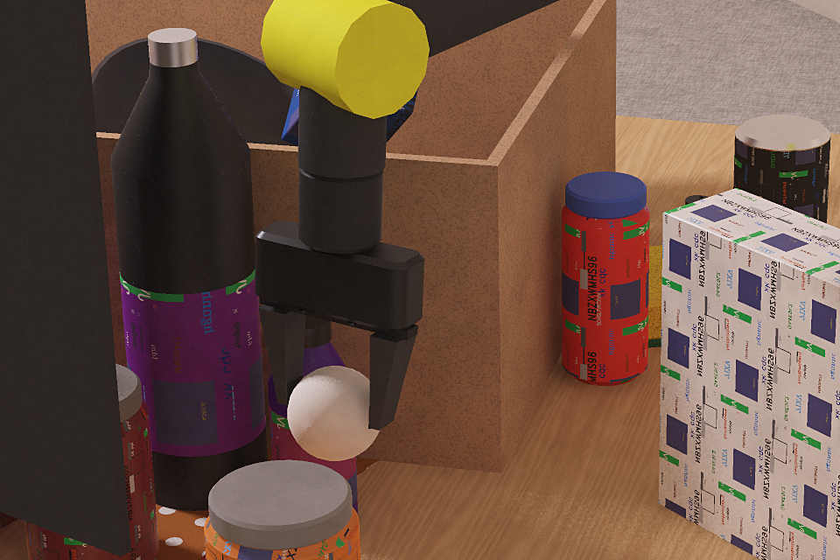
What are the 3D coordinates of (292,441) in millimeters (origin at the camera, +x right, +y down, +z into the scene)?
(-80, 101, 1542)

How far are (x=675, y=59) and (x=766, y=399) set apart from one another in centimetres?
364.7

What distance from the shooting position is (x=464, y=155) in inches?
78.25

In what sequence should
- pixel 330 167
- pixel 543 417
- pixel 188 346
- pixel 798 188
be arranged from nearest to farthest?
pixel 330 167 < pixel 188 346 < pixel 543 417 < pixel 798 188

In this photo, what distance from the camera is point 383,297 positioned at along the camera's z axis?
1.40 m

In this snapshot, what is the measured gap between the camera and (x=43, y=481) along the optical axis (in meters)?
1.31

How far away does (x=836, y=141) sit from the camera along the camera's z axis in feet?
7.21

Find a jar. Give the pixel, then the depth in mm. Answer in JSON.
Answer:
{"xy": [605, 278], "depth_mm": 1718}

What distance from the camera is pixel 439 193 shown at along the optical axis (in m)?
1.57

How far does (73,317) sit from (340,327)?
1.321 ft

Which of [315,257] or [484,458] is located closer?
[315,257]

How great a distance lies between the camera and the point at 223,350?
156.5 centimetres

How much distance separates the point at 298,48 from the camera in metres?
1.36

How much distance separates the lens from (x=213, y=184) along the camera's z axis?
1519mm

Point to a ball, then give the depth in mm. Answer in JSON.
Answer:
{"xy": [332, 413], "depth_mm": 1434}

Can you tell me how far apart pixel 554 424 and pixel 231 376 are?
0.832 feet

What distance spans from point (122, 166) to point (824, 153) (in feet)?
2.05

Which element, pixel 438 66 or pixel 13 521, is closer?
pixel 13 521

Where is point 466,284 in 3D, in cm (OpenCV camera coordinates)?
(3.0, 0.3, 159.2)
